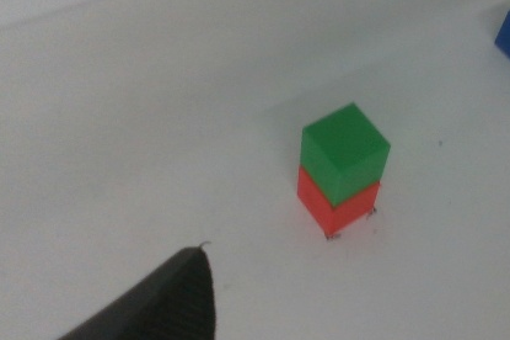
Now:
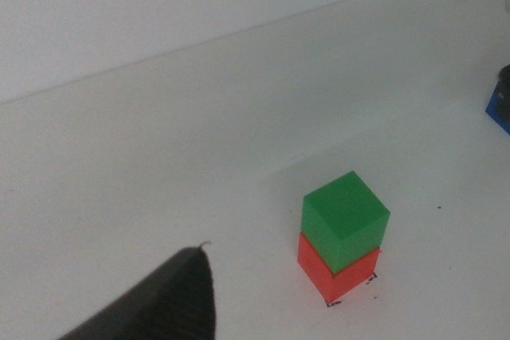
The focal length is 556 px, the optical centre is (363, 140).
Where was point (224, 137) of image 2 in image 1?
[221, 68]
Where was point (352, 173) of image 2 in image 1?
[352, 104]
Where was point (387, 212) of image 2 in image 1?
[388, 146]
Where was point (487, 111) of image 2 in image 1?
[495, 43]
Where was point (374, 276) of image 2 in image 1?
[373, 210]
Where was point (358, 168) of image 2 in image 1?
[359, 99]
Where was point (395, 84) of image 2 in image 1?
[398, 15]
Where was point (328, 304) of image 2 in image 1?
[328, 238]
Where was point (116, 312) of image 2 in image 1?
on the gripper
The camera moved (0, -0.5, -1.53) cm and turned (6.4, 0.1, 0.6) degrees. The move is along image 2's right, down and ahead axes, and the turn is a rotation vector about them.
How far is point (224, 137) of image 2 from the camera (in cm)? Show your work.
Match in image 1: (221, 68)
Lens distortion: small
Without the rotation = (221, 68) rotated by (-6.4, -0.1, -0.6) degrees = (221, 132)
Shift in y = 132 - 137 = -5 px, too small to triangulate
Estimated depth ≈ 61.6 cm
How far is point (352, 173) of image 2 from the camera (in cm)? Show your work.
Match in image 1: (352, 104)
Lens distortion: small
Without the rotation = (352, 104) rotated by (-6.4, -0.1, -0.6) degrees = (351, 166)
Shift in y = 166 - 173 = -7 px, too small to triangulate
Estimated depth ≈ 45.3 cm
